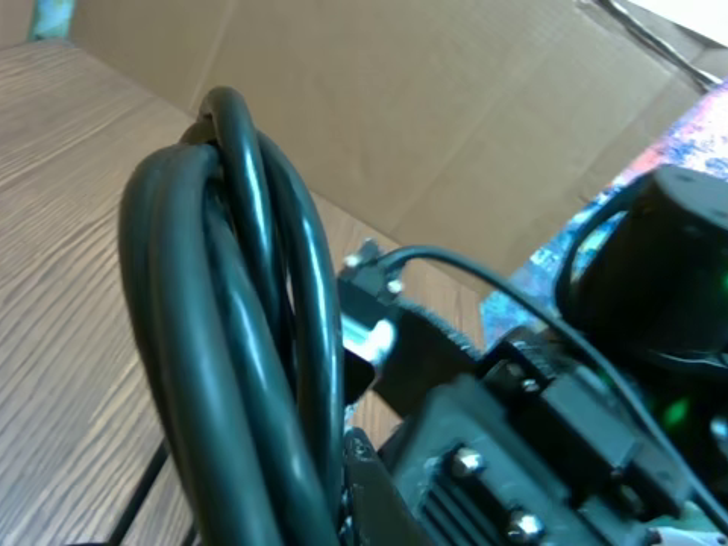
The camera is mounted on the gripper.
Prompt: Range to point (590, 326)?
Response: approximately 7.7 inches

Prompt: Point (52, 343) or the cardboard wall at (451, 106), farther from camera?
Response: the cardboard wall at (451, 106)

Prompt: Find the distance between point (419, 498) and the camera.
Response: approximately 5.1 inches

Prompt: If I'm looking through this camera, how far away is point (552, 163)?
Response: approximately 28.7 inches

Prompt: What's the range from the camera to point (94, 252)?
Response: approximately 18.7 inches

